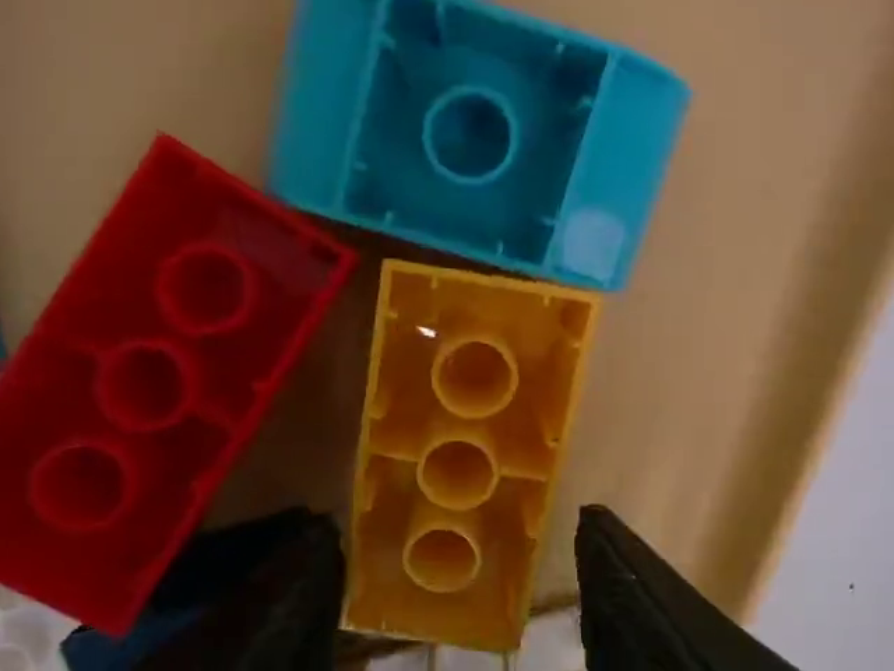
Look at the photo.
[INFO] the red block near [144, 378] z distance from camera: 7.9 centimetres
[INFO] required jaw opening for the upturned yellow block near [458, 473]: 3.2 centimetres
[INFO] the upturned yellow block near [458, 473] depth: 9.2 centimetres
